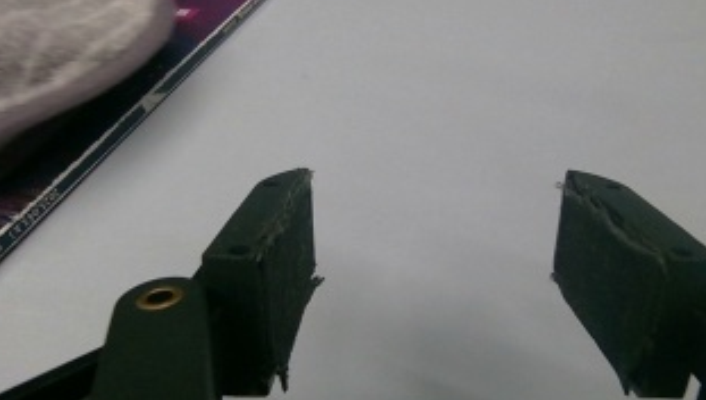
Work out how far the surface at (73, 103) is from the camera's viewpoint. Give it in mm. 180 mm
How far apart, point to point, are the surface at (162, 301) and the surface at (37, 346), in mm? 99 mm
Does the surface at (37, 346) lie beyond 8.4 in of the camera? no
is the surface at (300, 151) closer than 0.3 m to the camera yes
